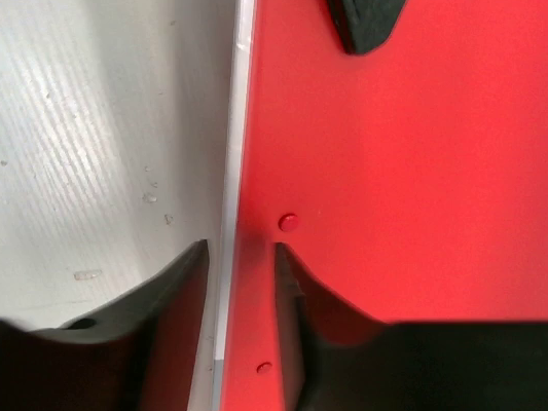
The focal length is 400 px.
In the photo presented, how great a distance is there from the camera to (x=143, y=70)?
18.6 cm

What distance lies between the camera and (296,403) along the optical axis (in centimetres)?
7.8

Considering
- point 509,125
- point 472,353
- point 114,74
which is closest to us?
point 472,353

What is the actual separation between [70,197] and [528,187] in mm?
214

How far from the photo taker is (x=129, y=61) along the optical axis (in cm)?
18.3

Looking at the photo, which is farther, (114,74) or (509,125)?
(114,74)

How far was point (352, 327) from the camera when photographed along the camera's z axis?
0.08 metres

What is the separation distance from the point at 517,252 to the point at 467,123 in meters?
0.09

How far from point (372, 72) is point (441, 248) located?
0.09 m

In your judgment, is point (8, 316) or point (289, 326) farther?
point (8, 316)

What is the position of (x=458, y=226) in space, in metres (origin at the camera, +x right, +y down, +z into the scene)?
(0.081, 0.009, 0.181)

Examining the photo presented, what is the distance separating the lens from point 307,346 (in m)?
0.07

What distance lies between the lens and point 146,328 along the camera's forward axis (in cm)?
7.2

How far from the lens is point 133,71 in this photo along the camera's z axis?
18.5 cm

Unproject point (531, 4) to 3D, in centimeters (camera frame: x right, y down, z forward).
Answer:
(8.9, -7.0, 14.2)

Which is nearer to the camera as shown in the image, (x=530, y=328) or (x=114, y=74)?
(x=530, y=328)

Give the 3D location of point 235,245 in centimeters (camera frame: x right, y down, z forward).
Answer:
(-1.5, 1.5, 15.6)

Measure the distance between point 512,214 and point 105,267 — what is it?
0.659 ft

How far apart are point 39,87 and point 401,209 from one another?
16.8 cm

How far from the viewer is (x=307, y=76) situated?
13.1 cm

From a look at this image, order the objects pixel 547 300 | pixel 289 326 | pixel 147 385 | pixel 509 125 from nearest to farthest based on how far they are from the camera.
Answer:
pixel 147 385
pixel 289 326
pixel 509 125
pixel 547 300

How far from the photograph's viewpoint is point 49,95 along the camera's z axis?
178 mm

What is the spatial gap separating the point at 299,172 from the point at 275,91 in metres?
0.03
